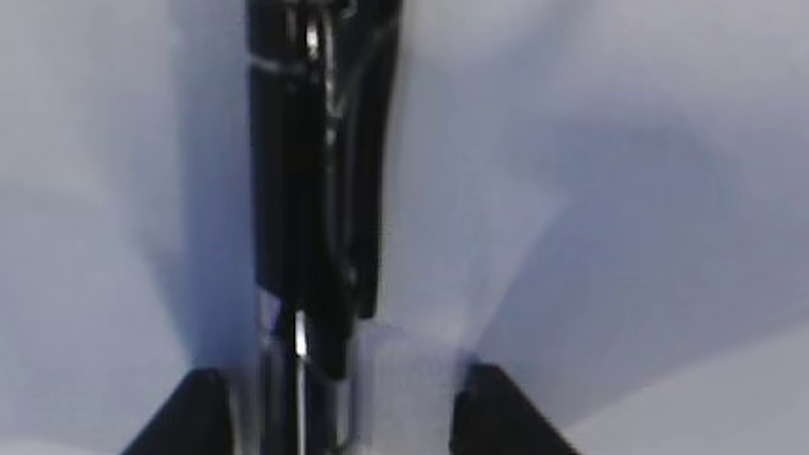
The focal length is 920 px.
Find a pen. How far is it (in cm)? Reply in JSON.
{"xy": [324, 0], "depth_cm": 9.3}
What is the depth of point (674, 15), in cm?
9.9
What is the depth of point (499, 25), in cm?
10.0
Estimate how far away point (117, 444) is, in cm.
12.7
